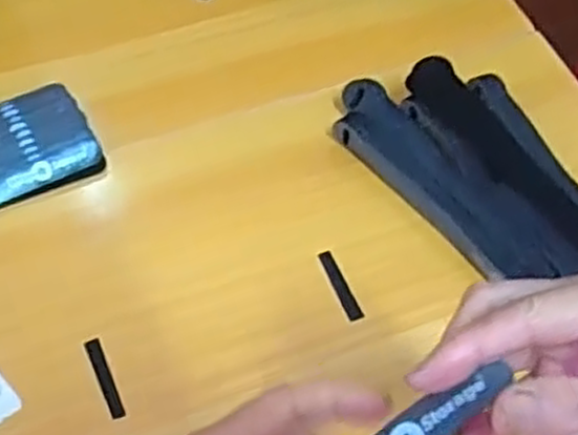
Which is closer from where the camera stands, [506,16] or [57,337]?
[57,337]

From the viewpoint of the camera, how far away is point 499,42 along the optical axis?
2.233 feet

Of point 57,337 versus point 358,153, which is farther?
point 358,153

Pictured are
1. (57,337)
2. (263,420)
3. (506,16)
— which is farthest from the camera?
(506,16)

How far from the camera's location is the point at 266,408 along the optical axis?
27.9cm

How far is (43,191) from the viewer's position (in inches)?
21.74

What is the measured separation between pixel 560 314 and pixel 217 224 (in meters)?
0.315

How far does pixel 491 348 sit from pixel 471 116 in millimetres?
328

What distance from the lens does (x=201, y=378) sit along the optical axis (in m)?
0.478

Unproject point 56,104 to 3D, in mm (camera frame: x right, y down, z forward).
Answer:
(-167, -79, 573)

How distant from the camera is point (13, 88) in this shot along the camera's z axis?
630 mm

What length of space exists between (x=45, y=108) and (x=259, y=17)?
0.215m

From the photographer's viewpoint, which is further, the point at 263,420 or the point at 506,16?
the point at 506,16

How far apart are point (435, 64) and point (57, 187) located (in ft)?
0.915

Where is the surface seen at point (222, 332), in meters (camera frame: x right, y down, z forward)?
(-0.042, 0.073, 0.498)

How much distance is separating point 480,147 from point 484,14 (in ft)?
0.600

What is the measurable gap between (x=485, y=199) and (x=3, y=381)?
1.083ft

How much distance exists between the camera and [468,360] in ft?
0.857

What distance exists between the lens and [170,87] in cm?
67.8

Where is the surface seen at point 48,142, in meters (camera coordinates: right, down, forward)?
(-0.166, -0.051, 0.552)

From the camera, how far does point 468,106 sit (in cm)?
56.6

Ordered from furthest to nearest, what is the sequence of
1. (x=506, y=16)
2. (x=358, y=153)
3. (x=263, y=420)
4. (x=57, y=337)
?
1. (x=506, y=16)
2. (x=358, y=153)
3. (x=57, y=337)
4. (x=263, y=420)

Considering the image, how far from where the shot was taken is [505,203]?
536 mm
